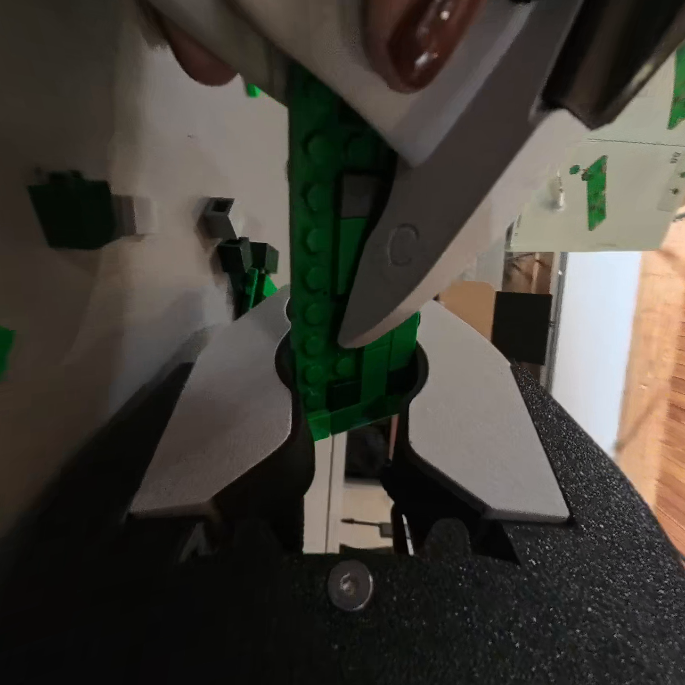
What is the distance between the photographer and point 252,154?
142mm

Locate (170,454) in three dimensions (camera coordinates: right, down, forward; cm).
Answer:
(-3.1, 2.0, 7.3)

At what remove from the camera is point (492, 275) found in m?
3.77

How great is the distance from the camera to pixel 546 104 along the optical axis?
1.92 inches

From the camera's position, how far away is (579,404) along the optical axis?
12.219 feet

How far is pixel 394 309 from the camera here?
2.81 inches

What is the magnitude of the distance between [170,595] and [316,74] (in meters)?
0.07

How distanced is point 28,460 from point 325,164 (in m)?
0.07

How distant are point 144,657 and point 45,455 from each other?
0.04m

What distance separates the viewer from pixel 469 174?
5.6 cm

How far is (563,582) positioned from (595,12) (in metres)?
0.07

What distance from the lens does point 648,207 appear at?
1.191 feet

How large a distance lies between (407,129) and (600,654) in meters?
0.07

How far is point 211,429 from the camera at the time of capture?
0.253 ft

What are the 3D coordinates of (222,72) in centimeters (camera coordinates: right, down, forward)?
(-2.0, -4.5, 6.2)

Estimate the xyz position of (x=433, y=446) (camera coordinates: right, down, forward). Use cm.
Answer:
(1.8, 2.0, 7.3)

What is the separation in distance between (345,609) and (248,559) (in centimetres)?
1.4

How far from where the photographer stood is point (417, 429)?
7.6cm
